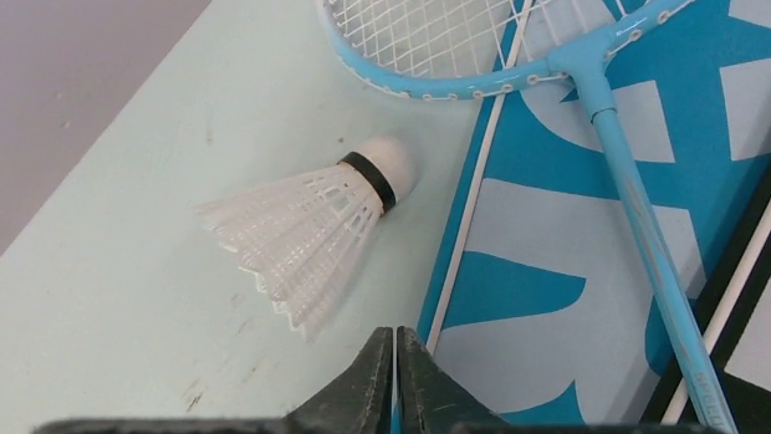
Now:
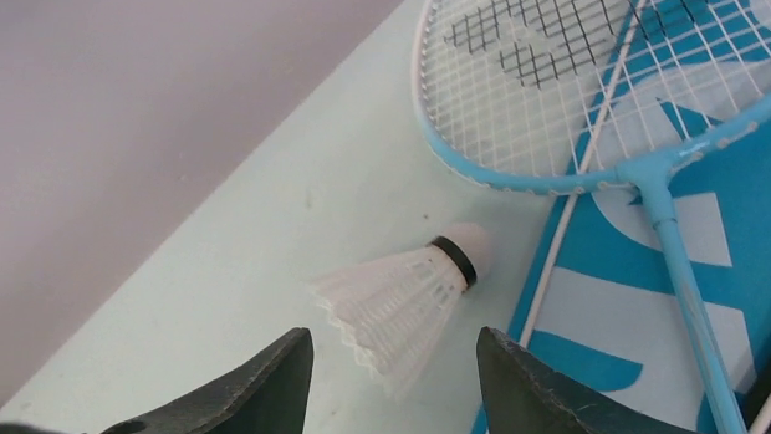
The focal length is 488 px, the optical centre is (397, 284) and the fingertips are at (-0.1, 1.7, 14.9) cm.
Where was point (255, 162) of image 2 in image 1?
[144, 98]
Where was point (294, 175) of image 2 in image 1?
[189, 108]
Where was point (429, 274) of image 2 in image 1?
[338, 194]
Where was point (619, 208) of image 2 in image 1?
[553, 105]
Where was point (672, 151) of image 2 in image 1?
[607, 31]
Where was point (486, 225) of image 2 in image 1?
[406, 139]
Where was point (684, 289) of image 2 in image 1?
[628, 187]
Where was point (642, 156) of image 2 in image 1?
[574, 41]
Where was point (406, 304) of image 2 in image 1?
[313, 230]
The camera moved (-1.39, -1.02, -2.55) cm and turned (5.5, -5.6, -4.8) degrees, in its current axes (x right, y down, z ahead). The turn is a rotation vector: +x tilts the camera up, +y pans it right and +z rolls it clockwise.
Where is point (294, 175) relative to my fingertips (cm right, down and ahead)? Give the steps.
Match in image 1: (189, 108)
Lens distortion: small
With the camera's turn undone = (189, 108) rotated by (-5.5, 5.6, 4.8) degrees = (261, 151)
Parallax in x = 261 - 294 = -33 px
Pixels from centre = 261 - 397 = -136 px
Depth = (focal length * move right - pixels from centre * move ahead) / parallax = (488 * (-1.39) - (-136) * (-2.55)) / (-33) = (-678.32 - 346.8) / (-33) = -1025.12 / (-33) = 31.1 cm
Right of the camera = (x - centre x) * depth / focal length = (294 - 397) * 31.1 / 488 = -6.6 cm
Down from the camera = (y - centre y) * depth / focal length = (175 - 284) * 31.1 / 488 = -6.9 cm
From the fingertips = (right, down, depth) - fingertips = (-6.6, -6.9, 31.1) - (-0.1, 1.7, 14.9) = (-6.5, -8.6, 16.2) cm
If I closed now, would that point be between the fingertips? no
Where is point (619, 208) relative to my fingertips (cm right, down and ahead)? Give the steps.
Match in image 1: (553, 105)
Lens distortion: small
With the camera's turn undone = (553, 105) rotated by (-5.5, 5.6, 4.8) degrees = (615, 166)
Parallax in y = 166 - 208 = -42 px
Pixels from centre = 166 - 284 = -118 px
Depth = (focal length * move down - pixels from centre * move ahead) / parallax = (488 * (-1.02) - (-118) * (-2.55)) / (-42) = (-497.76 - 300.9) / (-42) = -798.66 / (-42) = 19.0 cm
Right of the camera = (x - centre x) * depth / focal length = (619 - 397) * 19.0 / 488 = 8.6 cm
Down from the camera = (y - centre y) * depth / focal length = (208 - 284) * 19.0 / 488 = -3.0 cm
From the fingertips = (right, down, depth) - fingertips = (8.6, -3.0, 19.0) - (-0.1, 1.7, 14.9) = (8.7, -4.7, 4.1) cm
If I closed now, would that point be between the fingertips? no
